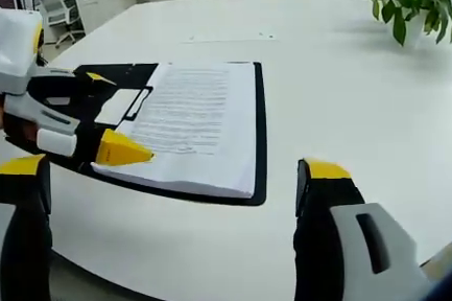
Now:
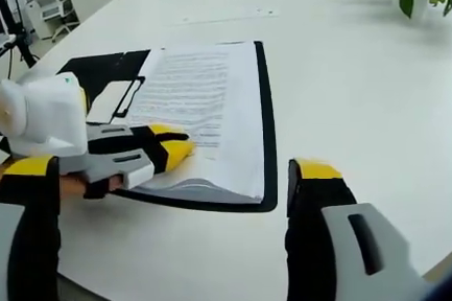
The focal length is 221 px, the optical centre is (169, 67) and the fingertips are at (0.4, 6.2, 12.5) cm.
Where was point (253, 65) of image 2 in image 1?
[251, 82]
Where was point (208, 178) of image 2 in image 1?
[205, 175]
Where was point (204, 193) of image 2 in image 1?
[200, 188]
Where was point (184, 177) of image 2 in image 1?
[183, 173]
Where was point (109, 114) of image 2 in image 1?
[118, 117]
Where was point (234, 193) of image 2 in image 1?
[227, 189]
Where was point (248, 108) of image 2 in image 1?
[244, 118]
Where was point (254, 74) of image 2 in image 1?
[251, 90]
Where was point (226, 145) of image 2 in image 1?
[222, 148]
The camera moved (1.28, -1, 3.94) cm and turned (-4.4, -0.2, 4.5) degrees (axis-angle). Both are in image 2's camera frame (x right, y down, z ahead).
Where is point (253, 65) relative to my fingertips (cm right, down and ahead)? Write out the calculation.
In image 1: (251, 82)
Lens distortion: small
With the camera's turn undone = (251, 82) rotated by (4.4, 0.2, -4.5) degrees = (252, 59)
Shift in y = 59 − 65 = -6 px, too small to triangulate
Depth by eye ≈ 34.2 cm
Right of the camera ≈ 13.7 cm
Down from the camera ≈ -0.3 cm
Offset = (right, down, depth) − fingertips = (13.7, -0.3, 34.2) − (0.4, 6.2, 12.5) = (13.3, -6.5, 21.7) cm
Between the fingers? no
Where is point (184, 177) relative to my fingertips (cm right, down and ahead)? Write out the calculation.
In image 1: (183, 173)
Lens distortion: large, but it mostly cancels out here
With the camera's turn undone = (183, 173) rotated by (4.4, 0.2, -4.5) degrees = (191, 151)
Shift in y = 151 − 177 = -26 px
Pixels from centre = 151 − 67 = 84 px
Depth = (focal length × move down − pixels from centre × move ahead) ÷ shift = (221 × (-1) − 84 × 3.94) ÷ (-26) = (-221 − 330.96) ÷ (-26) = -551.96 ÷ (-26) = 21.2 cm
Right of the camera ≈ 1.6 cm
Down from the camera ≈ 11.6 cm
Offset = (right, down, depth) − fingertips = (1.6, 11.6, 21.2) − (0.4, 6.2, 12.5) = (1.2, 5.4, 8.7) cm
Between the fingers? no
